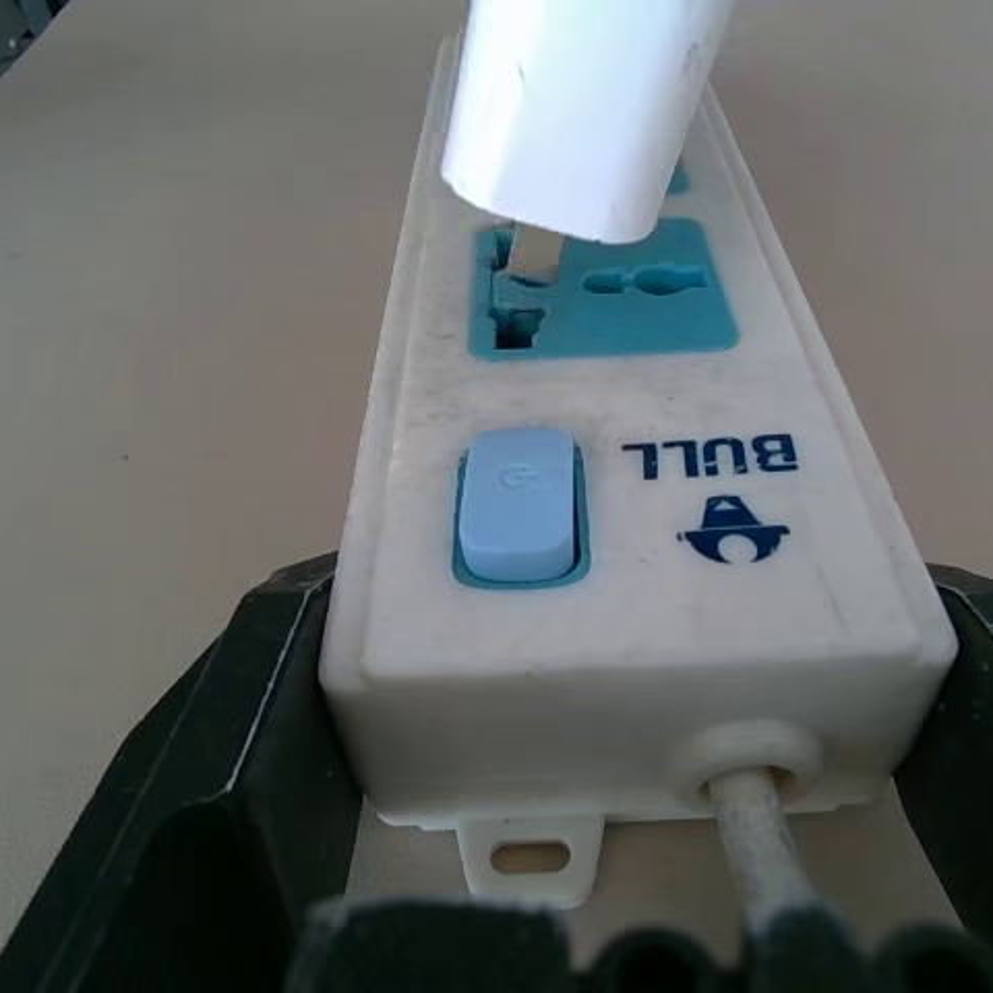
A grasp on the small blue button requires a jaw opening of about 11 mm.
The Euclidean distance from the charger to the small blue button measures 38 mm.
The camera sees the charger at a depth of 75 mm.
